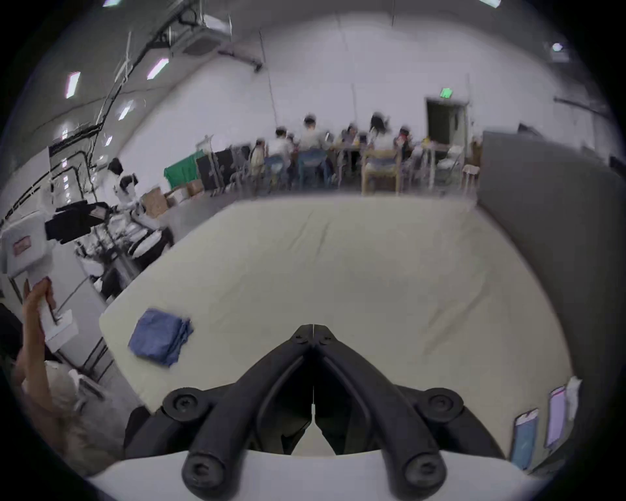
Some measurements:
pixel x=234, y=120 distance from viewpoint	5.381 meters.
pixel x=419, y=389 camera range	0.268 meters.
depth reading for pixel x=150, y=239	1.861 meters.
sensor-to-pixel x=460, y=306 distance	0.403 meters.
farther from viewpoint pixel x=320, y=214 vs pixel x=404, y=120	Pixel x=404, y=120.
